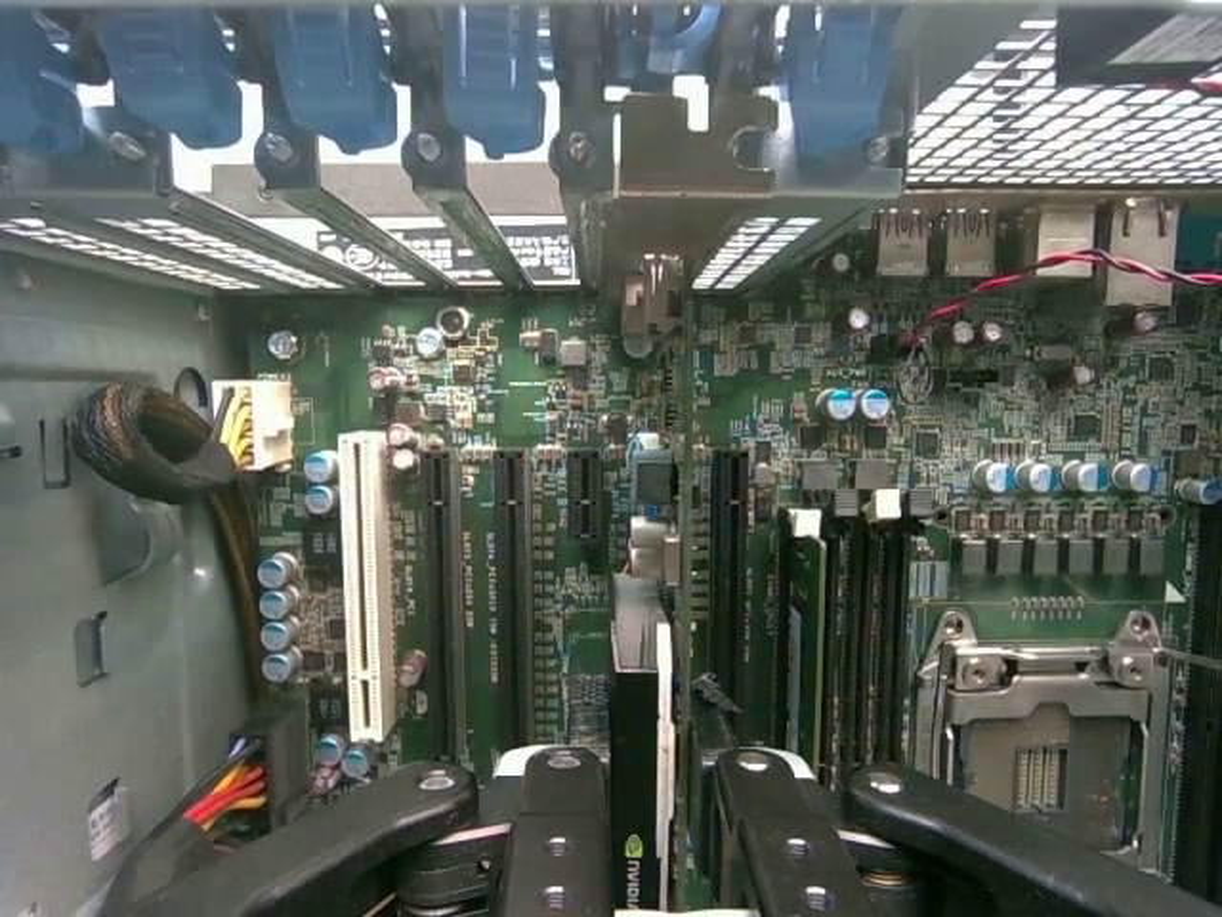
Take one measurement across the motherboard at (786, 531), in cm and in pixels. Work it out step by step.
True size ≈ 27.3 cm
Endpoints: (262, 482), (1193, 570)
Size in pixels = √((1193 − 262)² + (570 − 482)²) = 935 px
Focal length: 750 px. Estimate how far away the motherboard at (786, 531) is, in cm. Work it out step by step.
Depth = focal length × true size ÷ size in pixels = 750 × 27.3 ÷ 935 = 21.9 cm
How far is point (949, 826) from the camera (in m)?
0.09
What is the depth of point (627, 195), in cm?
10.1
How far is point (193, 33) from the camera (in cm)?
8.7
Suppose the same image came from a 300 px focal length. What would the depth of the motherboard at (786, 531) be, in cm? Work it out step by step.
Depth = focal length × true size ÷ size in pixels = 300 × 27.3 ÷ 935 = 8.8 cm
